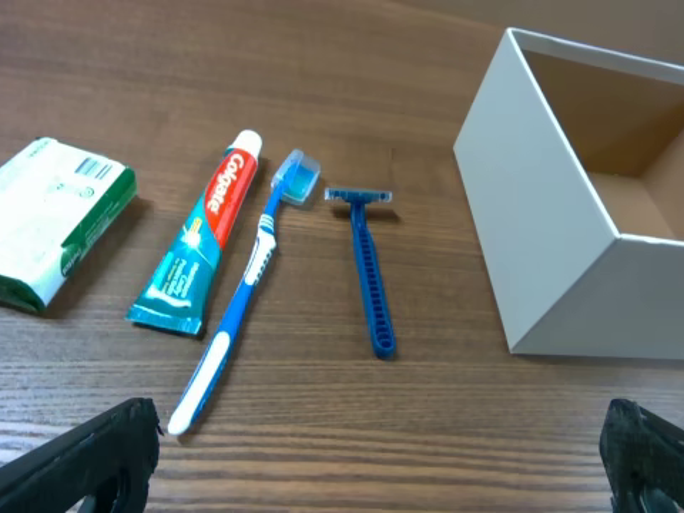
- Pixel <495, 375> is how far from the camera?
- 24.6 centimeters, roughly.
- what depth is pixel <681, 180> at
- 34.7 centimeters, roughly.
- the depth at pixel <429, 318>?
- That's 26.3 centimeters.
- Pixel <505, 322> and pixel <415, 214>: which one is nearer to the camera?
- Pixel <505, 322> is closest.
